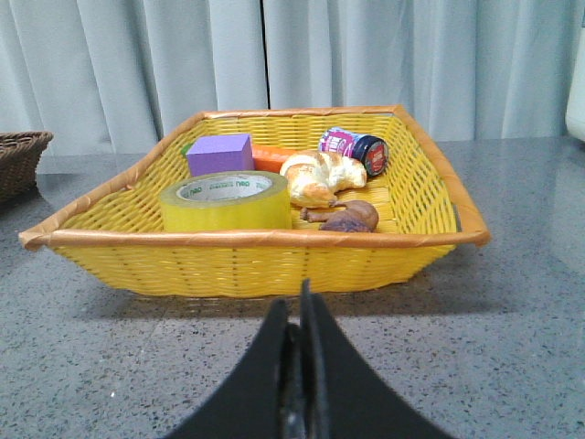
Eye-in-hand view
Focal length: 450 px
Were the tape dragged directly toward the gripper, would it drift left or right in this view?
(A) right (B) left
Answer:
(A)
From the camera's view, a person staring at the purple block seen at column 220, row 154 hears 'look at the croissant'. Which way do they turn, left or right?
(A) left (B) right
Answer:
(B)
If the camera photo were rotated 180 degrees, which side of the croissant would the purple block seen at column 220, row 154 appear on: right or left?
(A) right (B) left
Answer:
(A)
